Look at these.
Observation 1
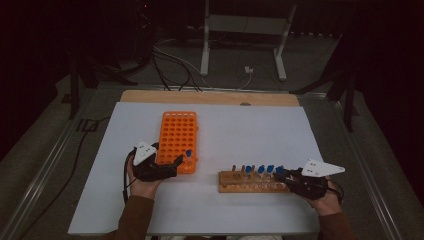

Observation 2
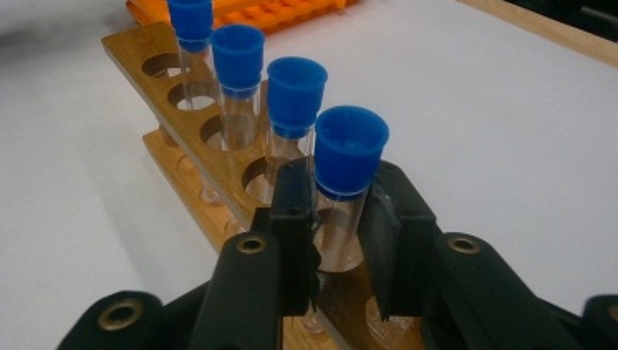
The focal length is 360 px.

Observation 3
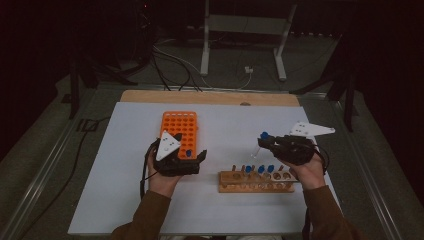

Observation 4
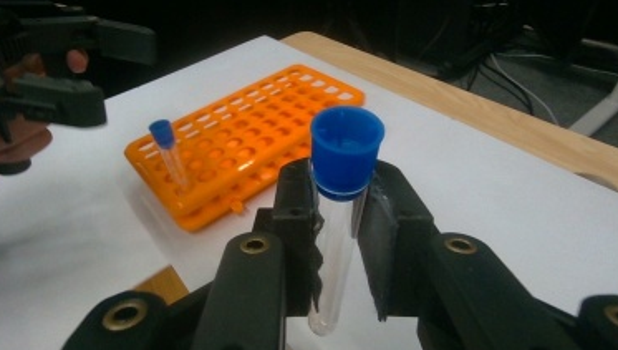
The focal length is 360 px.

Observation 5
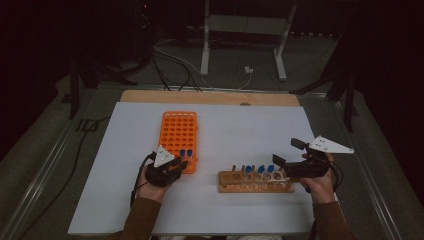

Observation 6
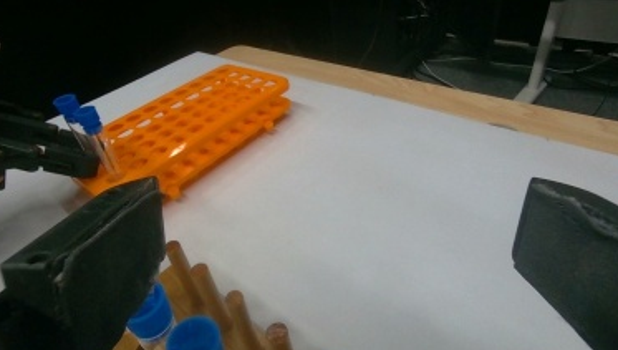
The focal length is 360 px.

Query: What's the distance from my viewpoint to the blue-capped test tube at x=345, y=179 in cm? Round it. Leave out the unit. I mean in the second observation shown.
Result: 8
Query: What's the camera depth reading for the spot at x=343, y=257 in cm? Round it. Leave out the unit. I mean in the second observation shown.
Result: 9
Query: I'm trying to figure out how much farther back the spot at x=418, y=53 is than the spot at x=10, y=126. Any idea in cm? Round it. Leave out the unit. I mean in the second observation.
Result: 8
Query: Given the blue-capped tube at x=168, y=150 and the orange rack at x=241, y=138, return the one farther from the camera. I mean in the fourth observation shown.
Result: orange rack
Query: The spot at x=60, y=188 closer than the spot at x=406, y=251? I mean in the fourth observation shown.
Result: no
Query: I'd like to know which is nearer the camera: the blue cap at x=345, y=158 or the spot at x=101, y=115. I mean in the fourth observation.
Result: blue cap at x=345, y=158
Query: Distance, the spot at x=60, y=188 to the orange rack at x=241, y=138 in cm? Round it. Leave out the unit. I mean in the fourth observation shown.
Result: 22
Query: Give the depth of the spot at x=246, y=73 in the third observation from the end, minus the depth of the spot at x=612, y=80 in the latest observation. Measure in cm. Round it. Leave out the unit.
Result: -103
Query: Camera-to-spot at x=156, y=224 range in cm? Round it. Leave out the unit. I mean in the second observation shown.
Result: 21
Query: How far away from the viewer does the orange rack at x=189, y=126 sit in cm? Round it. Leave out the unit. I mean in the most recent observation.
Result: 37
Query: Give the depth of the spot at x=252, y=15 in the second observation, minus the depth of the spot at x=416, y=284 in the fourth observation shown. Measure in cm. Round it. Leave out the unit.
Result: 26
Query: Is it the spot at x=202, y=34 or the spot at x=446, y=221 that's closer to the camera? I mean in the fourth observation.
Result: spot at x=446, y=221
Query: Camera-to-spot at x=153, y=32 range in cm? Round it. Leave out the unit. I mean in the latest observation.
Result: 115
